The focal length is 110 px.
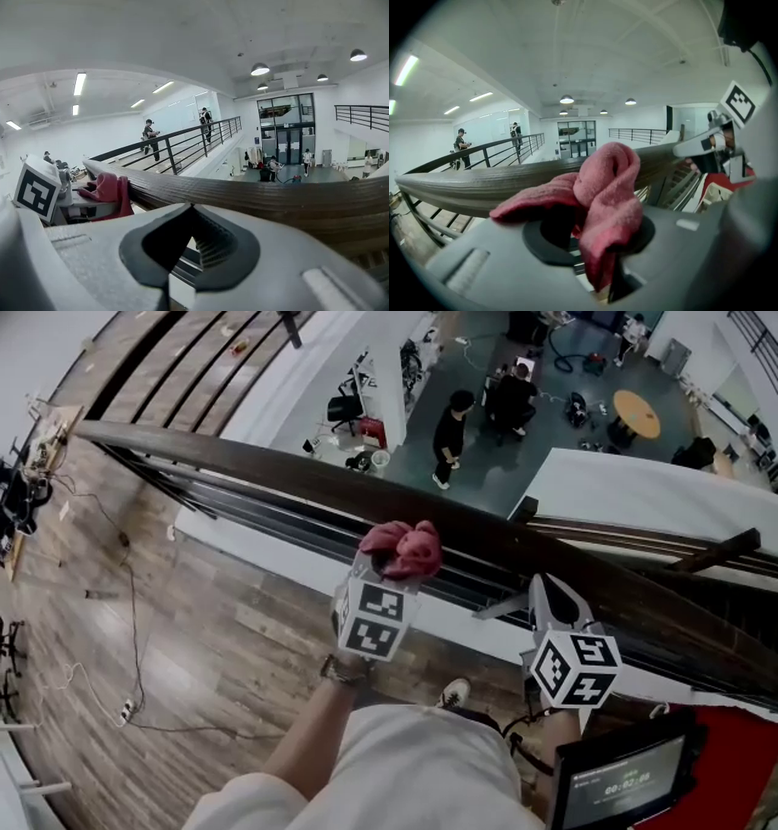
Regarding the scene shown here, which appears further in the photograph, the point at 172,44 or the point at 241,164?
the point at 241,164

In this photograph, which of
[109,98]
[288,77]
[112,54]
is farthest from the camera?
[109,98]

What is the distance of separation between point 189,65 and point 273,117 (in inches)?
244.02

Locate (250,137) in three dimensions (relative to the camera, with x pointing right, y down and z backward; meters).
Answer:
(3.587, -1.094, -6.881)

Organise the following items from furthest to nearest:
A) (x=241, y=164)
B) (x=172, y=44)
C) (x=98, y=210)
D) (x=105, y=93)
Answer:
(x=241, y=164) → (x=105, y=93) → (x=172, y=44) → (x=98, y=210)

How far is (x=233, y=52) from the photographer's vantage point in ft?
10.398

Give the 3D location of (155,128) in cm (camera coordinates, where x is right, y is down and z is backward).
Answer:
(-239.5, -166.1, -666.0)

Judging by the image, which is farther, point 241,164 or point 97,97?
point 241,164

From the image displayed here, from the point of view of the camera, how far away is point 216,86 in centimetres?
353.7

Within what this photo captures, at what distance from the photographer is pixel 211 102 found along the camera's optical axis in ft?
14.677

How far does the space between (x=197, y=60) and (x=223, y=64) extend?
2.175 m

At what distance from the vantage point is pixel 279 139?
6.224 metres

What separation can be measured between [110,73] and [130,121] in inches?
150.28

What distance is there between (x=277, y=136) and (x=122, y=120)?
9659 mm

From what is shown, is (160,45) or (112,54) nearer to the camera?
(112,54)

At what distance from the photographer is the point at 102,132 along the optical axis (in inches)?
208.12

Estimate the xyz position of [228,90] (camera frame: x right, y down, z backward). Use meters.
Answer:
(1.557, -2.976, -4.663)

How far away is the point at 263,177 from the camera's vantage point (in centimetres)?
477.2

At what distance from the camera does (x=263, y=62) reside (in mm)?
3698

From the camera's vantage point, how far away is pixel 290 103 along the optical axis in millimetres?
5218

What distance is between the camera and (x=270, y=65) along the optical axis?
3904 mm

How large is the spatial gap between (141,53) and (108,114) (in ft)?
18.274

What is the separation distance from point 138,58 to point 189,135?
4426 mm
